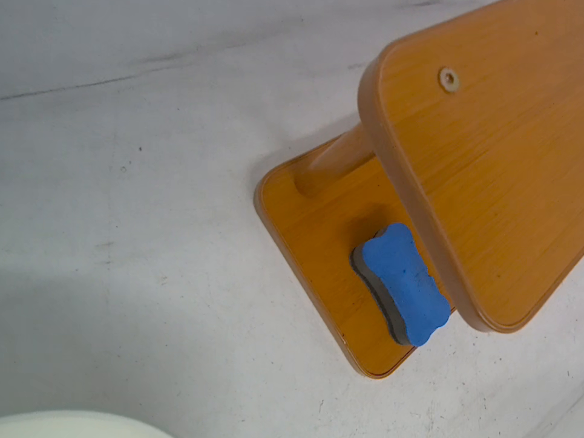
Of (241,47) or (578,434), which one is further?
(578,434)

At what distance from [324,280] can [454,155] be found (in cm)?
13.9

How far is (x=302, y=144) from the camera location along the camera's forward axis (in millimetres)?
269

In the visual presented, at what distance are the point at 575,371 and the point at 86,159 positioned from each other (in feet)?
1.29

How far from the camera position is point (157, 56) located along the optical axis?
0.25m

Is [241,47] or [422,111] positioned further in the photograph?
[241,47]

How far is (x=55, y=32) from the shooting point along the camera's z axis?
0.24 meters

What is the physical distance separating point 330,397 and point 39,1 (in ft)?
0.75

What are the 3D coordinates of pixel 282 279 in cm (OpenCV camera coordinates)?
(-0.4, 3.4, 24.9)

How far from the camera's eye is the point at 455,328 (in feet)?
0.92

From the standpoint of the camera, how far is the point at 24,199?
22.3cm

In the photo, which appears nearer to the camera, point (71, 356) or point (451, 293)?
point (451, 293)

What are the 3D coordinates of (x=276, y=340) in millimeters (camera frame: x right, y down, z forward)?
(-7, 66, 242)

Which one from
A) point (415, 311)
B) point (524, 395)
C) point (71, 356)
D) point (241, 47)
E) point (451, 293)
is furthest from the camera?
point (524, 395)

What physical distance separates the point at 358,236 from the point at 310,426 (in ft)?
0.37

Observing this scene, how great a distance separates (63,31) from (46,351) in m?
0.14

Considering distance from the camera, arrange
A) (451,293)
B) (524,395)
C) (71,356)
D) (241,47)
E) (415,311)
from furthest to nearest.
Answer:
1. (524,395)
2. (241,47)
3. (415,311)
4. (71,356)
5. (451,293)

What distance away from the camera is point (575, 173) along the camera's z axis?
144 mm

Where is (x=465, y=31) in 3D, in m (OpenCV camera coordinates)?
(0.058, -0.059, 0.134)

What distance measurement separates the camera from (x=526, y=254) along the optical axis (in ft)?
0.42

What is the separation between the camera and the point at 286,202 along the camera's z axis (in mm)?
251

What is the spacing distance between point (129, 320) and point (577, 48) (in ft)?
0.77

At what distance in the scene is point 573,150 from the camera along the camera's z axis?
146 mm
